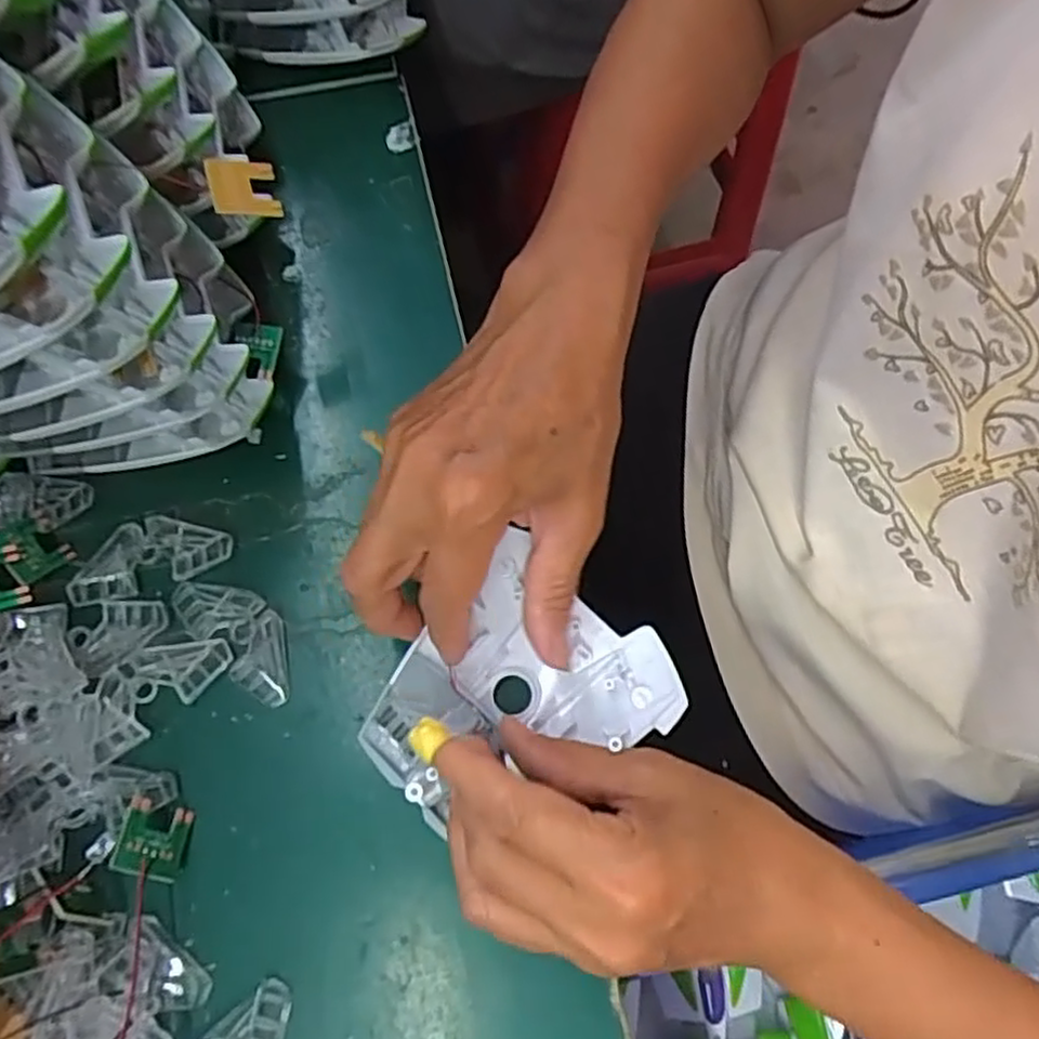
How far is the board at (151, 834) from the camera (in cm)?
28.7
